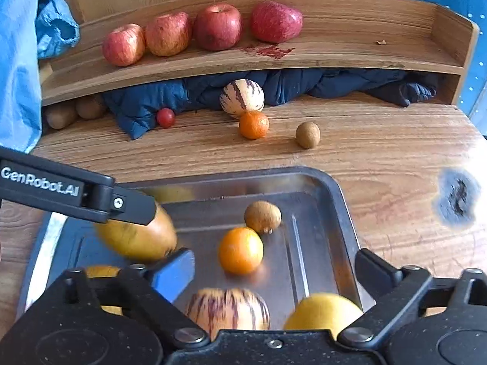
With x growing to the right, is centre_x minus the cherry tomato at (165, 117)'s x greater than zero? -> yes
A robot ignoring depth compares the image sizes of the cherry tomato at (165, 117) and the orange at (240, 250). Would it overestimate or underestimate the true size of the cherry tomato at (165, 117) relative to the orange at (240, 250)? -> underestimate
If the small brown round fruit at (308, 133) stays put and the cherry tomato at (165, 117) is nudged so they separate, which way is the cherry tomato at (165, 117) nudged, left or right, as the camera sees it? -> left
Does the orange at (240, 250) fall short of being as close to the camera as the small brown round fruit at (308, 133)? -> no
